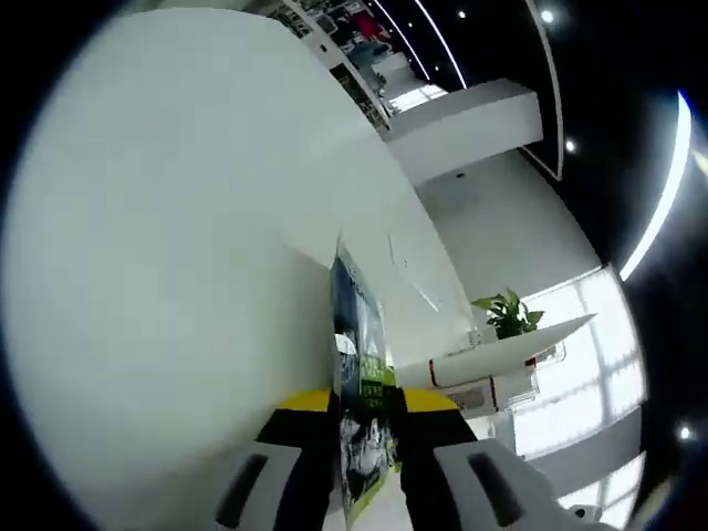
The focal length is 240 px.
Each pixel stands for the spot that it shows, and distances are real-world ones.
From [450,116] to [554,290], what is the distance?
6.936 feet

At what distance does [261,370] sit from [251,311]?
0.027 meters

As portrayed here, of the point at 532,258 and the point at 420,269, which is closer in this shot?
the point at 420,269

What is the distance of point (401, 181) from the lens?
2.141 ft

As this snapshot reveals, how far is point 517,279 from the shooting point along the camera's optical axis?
2166 mm

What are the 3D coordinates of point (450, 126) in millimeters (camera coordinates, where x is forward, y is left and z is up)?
(1908, -886, 1584)

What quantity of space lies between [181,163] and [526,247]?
9.561 ft

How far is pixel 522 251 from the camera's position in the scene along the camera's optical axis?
223.0cm

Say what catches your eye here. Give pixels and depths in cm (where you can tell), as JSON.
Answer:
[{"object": "small potted plant", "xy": [510, 315], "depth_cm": 87.9}, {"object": "flat green-and-black product pack", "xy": [362, 398]}, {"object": "white-and-red box", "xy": [486, 382], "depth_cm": 15.3}]

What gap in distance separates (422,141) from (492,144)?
852mm

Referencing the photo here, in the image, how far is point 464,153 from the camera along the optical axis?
217.2 cm

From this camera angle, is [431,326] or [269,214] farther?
[431,326]

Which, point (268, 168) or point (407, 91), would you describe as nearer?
point (268, 168)

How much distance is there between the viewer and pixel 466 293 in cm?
242.0

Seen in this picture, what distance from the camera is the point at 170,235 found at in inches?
2.78

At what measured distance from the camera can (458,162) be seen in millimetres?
2284

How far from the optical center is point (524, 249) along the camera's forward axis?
221.9cm

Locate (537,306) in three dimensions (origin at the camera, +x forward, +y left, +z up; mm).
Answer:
(1980, -1827, -278)
